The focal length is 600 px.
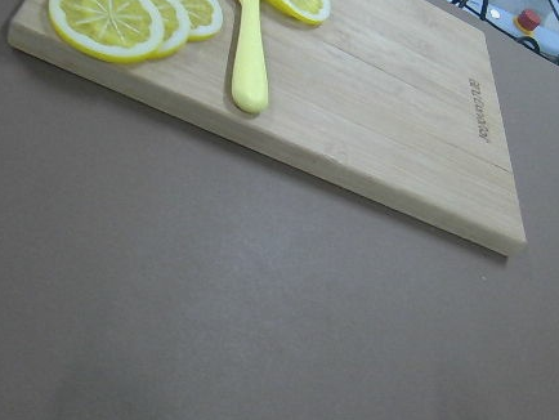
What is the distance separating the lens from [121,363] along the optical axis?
0.237 meters

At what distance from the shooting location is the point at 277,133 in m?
0.338

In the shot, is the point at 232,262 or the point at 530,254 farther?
the point at 530,254

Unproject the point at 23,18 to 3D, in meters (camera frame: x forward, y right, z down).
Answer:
(0.298, -0.127, -0.095)

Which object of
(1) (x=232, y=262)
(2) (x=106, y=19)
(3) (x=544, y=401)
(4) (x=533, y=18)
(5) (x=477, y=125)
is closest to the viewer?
(1) (x=232, y=262)

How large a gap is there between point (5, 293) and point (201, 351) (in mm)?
83

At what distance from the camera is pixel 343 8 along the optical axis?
0.452 metres

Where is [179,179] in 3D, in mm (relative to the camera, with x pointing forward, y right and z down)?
(307, -51, -15)

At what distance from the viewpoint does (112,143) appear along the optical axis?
0.300 m

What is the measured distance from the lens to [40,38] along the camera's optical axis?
0.299 m

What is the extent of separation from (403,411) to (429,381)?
2.7cm

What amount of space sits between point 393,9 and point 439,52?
50 mm

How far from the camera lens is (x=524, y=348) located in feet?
1.171

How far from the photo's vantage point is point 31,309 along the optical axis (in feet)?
0.764

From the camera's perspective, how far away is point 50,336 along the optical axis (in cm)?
23.0

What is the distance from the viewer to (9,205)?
254 mm

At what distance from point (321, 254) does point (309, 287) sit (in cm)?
2.5

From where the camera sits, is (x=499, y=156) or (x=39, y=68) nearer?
(x=39, y=68)

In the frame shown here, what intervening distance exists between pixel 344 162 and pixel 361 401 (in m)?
0.137

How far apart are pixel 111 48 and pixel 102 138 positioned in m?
0.046

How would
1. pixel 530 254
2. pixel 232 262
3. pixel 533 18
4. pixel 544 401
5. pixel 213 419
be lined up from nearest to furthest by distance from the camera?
pixel 213 419 → pixel 232 262 → pixel 544 401 → pixel 530 254 → pixel 533 18

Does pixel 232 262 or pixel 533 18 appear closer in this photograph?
pixel 232 262

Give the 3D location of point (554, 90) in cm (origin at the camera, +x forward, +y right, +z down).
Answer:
(59.2, 26.5, -11.4)
